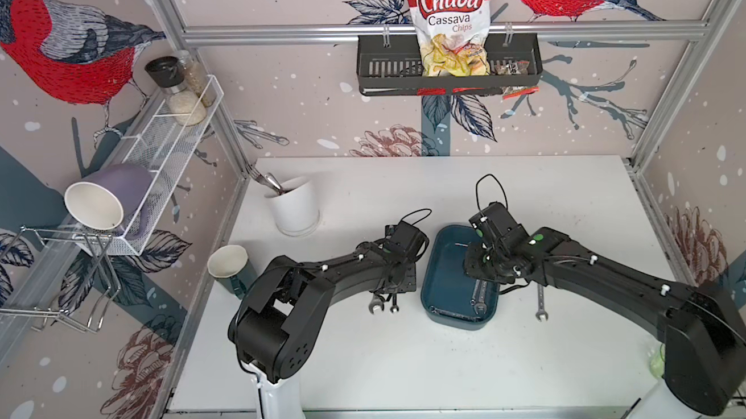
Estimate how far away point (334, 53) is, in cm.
102.6
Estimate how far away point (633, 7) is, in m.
0.940
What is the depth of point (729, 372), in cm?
46.0
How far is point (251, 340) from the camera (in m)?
0.500
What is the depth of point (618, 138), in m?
1.235
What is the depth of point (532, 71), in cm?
93.4
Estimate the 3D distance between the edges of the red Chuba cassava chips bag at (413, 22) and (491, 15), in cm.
16.0
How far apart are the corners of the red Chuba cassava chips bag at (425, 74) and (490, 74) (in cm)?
14.1
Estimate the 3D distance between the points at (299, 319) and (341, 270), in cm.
10.7
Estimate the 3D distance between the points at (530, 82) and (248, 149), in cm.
82.9
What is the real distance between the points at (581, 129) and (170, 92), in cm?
104.8
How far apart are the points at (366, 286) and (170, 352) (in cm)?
57.4
